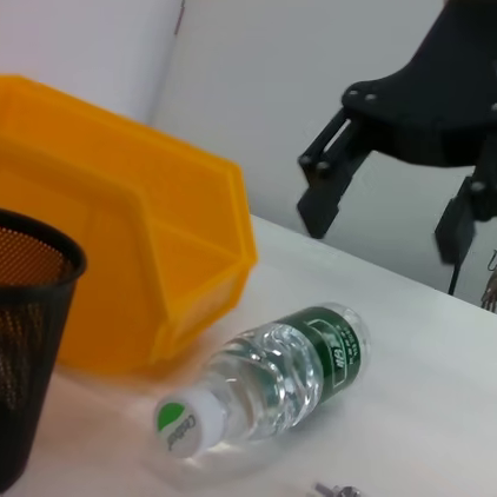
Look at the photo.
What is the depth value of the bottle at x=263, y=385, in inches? Estimated at 14.9 inches.
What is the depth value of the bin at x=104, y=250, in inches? Estimated at 15.1 inches.
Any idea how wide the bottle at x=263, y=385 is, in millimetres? I'd say 59 millimetres.
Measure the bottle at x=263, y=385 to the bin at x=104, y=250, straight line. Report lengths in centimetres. Around 11.1 centimetres, point to point.
